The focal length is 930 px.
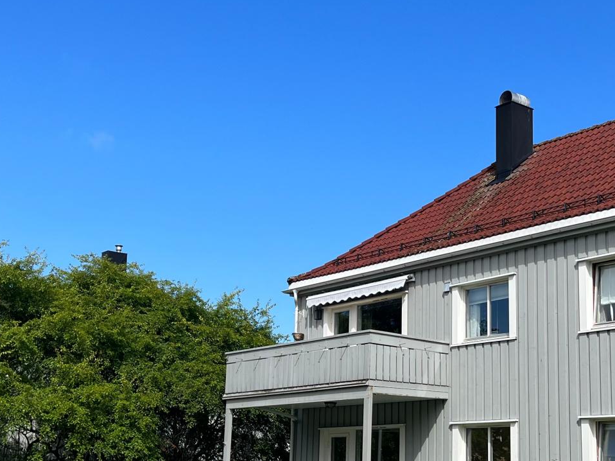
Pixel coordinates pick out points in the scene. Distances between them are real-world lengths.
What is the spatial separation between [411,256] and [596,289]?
15.9 feet

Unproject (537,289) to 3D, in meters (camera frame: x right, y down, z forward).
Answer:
(4.42, 1.14, 17.51)

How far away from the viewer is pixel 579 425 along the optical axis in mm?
16070

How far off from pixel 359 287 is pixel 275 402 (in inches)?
133

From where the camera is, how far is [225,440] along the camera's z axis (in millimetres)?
21364

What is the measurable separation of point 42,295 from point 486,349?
15.3 m

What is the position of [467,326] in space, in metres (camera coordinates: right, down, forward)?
(3.38, 2.02, 19.29)

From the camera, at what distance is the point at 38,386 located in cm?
2612

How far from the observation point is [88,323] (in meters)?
27.4

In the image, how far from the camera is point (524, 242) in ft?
58.9

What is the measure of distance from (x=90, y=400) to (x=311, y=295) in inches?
277

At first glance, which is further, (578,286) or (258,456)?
(258,456)

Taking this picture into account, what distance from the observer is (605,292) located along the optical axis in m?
16.5

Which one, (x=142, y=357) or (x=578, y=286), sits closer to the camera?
(x=578, y=286)

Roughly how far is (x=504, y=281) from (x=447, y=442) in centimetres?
354

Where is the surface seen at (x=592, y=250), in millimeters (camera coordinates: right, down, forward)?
(5214, 365, 16658)

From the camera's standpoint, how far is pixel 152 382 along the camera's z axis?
2775 cm

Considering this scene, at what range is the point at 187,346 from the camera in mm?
29292

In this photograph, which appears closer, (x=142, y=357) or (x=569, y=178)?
(x=569, y=178)

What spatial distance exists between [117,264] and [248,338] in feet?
17.7

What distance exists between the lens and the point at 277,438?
98.3ft
